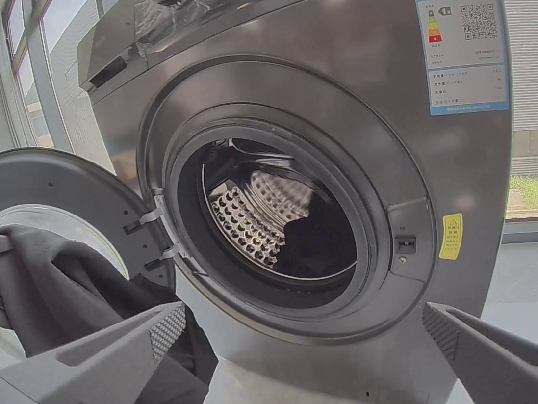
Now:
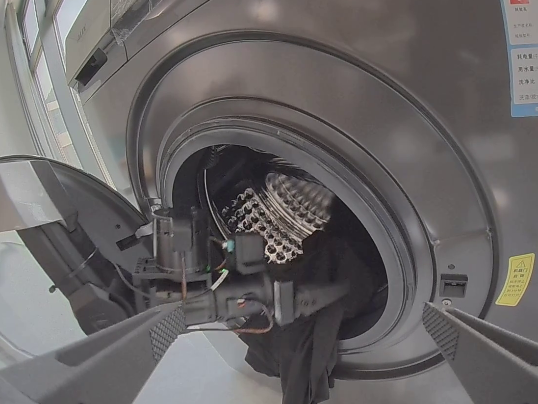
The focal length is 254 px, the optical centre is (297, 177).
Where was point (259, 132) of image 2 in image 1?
[258, 129]
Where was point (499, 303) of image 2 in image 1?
[442, 257]
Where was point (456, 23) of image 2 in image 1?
[393, 55]
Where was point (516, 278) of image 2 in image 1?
[451, 234]
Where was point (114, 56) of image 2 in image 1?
[134, 64]
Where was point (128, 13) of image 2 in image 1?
[153, 32]
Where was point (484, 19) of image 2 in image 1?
[412, 53]
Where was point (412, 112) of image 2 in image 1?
[366, 114]
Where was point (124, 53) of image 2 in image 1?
[145, 63]
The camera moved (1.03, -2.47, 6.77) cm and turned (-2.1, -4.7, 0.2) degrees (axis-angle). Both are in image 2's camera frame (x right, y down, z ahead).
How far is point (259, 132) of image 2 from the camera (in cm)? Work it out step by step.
Match in image 1: (258, 129)
Lens distortion: small
Without the rotation = (258, 129) rotated by (2.1, 4.7, -0.2) degrees = (279, 120)
Parallax in x = 279 - 259 = 20 px
Pixels from centre = 279 - 297 = -18 px
Depth = (focal length × move right - pixels from centre × move ahead) / parallax = (254 × 1.03 - (-18) × 6.77) / 20 = (261.62 - (-121.86)) / 20 = 383.48 / 20 = 19.2 cm
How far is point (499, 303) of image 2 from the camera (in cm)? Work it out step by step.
Match in image 1: (442, 257)
Lens distortion: too large to triangulate
Depth ≈ 15.4 cm
